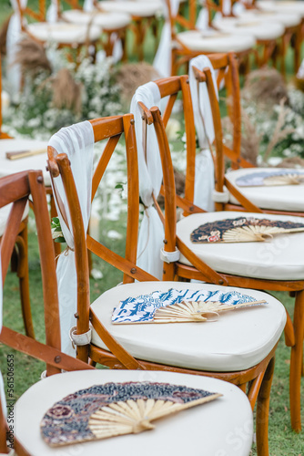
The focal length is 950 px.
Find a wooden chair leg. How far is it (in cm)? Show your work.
Location: (25, 282)
Edge pixels: (25, 227), (29, 336)
Apparent size = √((29 − 25)² + (336 − 227)²) = 109 px
Actual size ≈ 31.4 cm
Depth = focal length × actual size ÷ apparent size = 950 × 31.4 ÷ 109 = 273.7 cm
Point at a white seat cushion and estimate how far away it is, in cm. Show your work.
Location: (196, 338)
Edge pixels: (97, 316), (278, 338)
Apparent size = √((278 − 97)² + (338 − 316)²) = 182 px
Actual size ≈ 36.8 cm
Depth = focal length × actual size ÷ apparent size = 950 × 36.8 ÷ 182 = 192.1 cm
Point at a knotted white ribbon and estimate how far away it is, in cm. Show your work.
Location: (82, 179)
Edge pixels: (64, 352), (78, 124)
Apparent size = √((78 − 64)² + (352 − 124)²) = 228 px
Actual size ≈ 47.7 cm
Depth = focal length × actual size ÷ apparent size = 950 × 47.7 ÷ 228 = 198.8 cm
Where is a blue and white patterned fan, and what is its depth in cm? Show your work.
Location: (179, 306)
Edge pixels: (112, 314), (265, 301)
Apparent size = √((265 − 112)² + (314 − 301)²) = 154 px
Actual size ≈ 32.8 cm
Depth = focal length × actual size ÷ apparent size = 950 × 32.8 ÷ 154 = 202.3 cm
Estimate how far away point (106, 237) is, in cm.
356.6
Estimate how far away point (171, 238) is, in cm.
232.9
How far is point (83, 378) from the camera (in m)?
1.831
